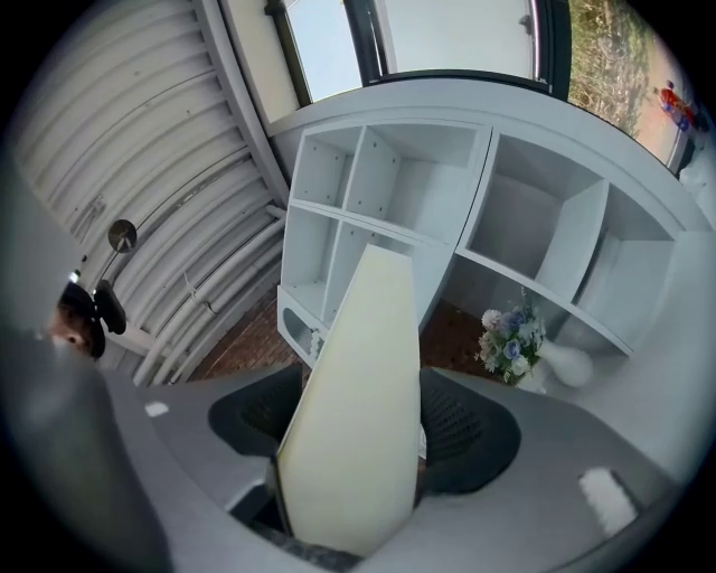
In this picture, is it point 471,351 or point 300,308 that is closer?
point 300,308

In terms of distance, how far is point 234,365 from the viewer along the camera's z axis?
1.045 meters

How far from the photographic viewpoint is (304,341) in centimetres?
73.9

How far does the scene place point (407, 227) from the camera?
59.7 cm

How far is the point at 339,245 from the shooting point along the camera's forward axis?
20.15 inches

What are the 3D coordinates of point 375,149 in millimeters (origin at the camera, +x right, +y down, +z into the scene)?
(43, -404, 425)

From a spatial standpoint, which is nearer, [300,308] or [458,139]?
[458,139]

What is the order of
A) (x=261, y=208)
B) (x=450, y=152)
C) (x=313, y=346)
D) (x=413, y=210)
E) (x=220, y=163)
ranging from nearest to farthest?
(x=450, y=152) < (x=413, y=210) < (x=313, y=346) < (x=220, y=163) < (x=261, y=208)

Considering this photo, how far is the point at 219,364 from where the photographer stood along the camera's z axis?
41.88 inches

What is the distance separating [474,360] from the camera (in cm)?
80.3

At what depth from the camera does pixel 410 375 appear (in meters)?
0.090

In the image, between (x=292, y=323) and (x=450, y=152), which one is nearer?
(x=450, y=152)

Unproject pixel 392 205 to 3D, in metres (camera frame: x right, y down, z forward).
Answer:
(0.121, -0.306, 0.612)

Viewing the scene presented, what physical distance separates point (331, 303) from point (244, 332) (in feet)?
3.568

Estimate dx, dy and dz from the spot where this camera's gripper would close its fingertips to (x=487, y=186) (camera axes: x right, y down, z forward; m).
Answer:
(0.252, -0.243, 0.147)

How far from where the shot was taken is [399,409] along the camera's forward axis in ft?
0.242

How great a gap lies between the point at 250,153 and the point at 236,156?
0.422ft

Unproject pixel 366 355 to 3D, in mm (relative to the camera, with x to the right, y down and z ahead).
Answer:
(3, 43, 97)

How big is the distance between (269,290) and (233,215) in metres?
0.749

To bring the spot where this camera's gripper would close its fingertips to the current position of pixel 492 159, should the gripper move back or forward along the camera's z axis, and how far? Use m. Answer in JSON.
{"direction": "forward", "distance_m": 0.124}

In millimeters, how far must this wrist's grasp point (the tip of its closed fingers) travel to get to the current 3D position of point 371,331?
26

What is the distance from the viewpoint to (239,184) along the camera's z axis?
112.3 centimetres

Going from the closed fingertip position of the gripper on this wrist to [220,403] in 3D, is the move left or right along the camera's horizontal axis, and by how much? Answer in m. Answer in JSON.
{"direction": "left", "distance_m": 0.036}

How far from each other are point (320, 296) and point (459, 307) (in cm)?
86.6

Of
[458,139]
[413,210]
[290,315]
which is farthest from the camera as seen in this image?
[290,315]

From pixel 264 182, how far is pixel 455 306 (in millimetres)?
1872

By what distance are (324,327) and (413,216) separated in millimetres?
521
